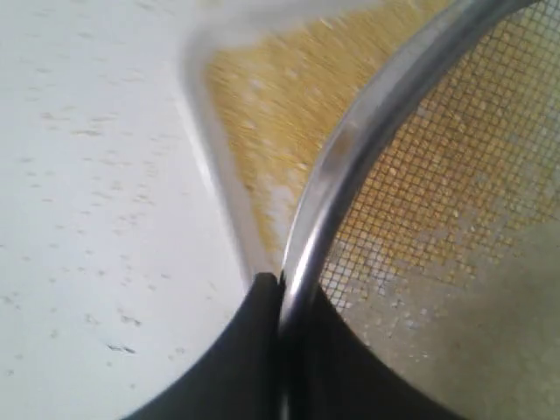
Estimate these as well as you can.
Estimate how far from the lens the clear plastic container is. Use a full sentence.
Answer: The picture puts the clear plastic container at a depth of 22.8cm.
